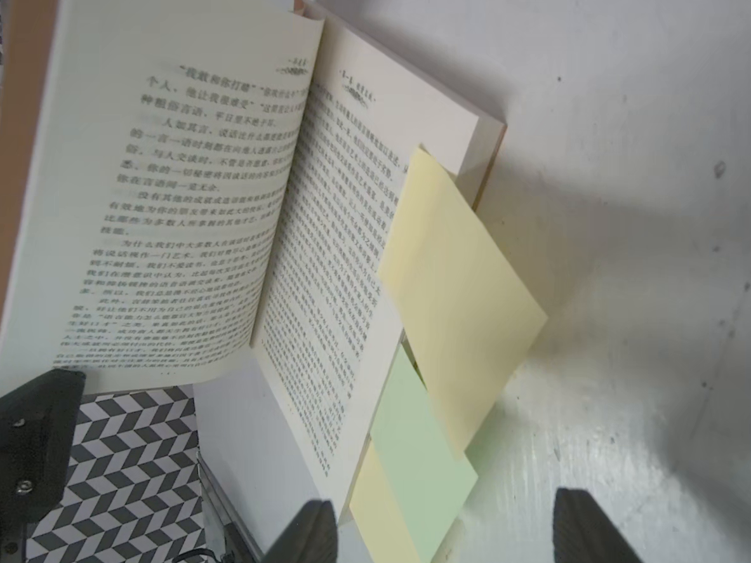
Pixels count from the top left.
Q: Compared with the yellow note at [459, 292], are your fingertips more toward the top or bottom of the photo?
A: bottom
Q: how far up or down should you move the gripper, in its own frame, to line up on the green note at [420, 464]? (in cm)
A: 5.0 down
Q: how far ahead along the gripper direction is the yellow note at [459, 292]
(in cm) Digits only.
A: 5.1
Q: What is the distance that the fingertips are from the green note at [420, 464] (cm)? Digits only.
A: 7.2
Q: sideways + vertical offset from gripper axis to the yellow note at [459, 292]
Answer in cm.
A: 1.6 to the right, 2.2 up
